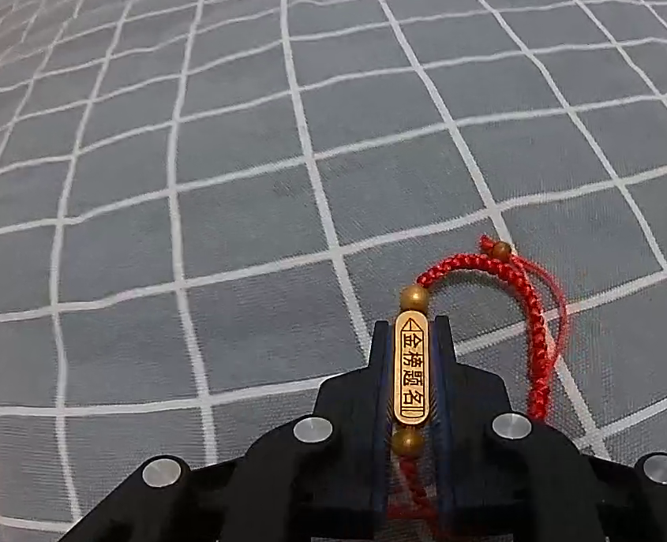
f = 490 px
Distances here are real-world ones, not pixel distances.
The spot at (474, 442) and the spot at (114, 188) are 15.5 centimetres apart.
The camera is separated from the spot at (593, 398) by 11.4 centimetres.
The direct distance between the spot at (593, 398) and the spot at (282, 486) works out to 9.0 centimetres.
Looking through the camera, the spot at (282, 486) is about 6.6 centimetres away.
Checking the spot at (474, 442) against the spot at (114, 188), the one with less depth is the spot at (474, 442).
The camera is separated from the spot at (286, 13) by 22.0 centimetres.
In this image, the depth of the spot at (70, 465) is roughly 12.5 centimetres.
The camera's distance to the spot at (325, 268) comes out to 14.5 centimetres.
